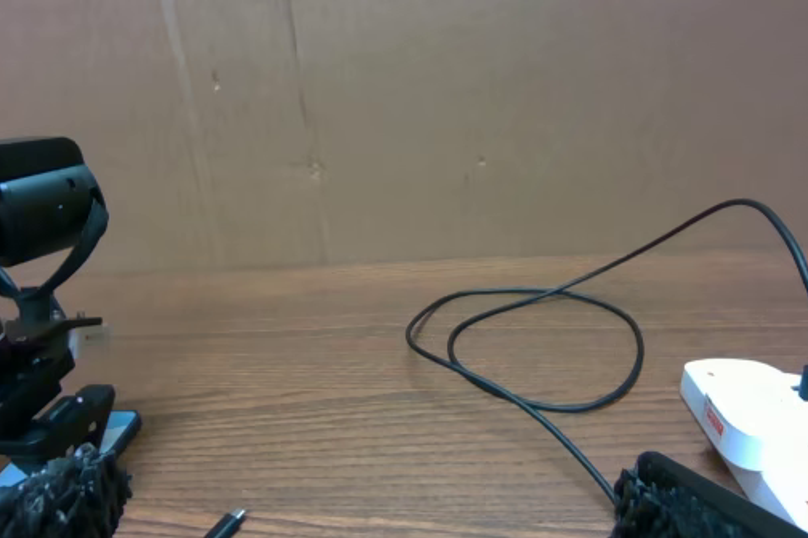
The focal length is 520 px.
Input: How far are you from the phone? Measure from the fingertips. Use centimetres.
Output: Approx. 35.3cm.
